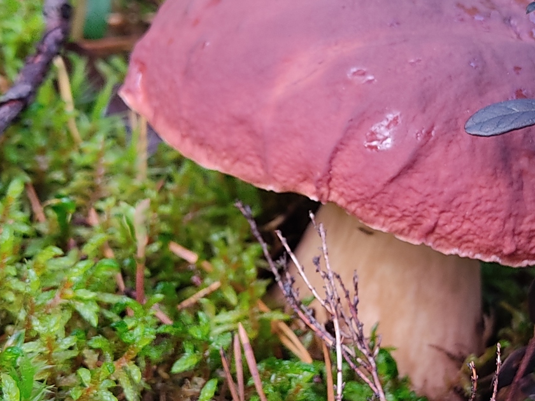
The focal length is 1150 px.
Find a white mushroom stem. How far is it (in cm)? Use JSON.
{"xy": [402, 296], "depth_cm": 28.2}
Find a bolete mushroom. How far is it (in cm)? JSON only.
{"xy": [388, 113], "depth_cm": 22.8}
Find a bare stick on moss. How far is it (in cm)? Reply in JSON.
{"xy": [54, 14], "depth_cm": 30.5}
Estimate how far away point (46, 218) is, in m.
0.29
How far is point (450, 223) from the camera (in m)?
0.23
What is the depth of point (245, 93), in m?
0.24
